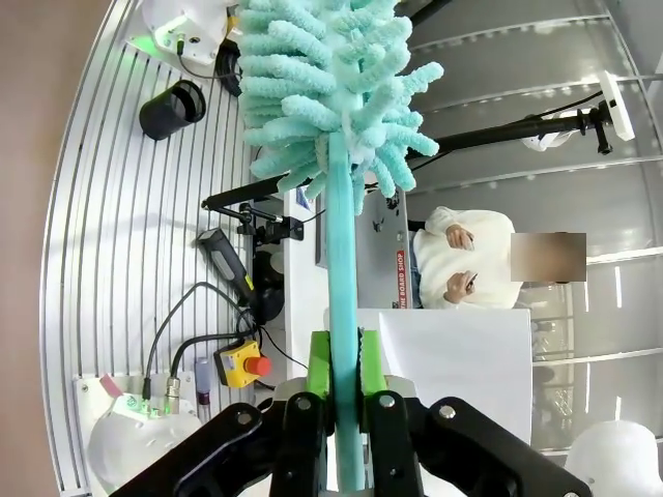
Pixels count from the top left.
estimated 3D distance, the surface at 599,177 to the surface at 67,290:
2.62 m.
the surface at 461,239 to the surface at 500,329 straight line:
0.97 m.
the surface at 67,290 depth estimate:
0.46 m.
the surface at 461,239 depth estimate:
1.44 m.
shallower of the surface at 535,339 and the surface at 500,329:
The surface at 500,329.
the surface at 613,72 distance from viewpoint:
1.87 m.
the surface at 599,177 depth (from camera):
1.94 m.
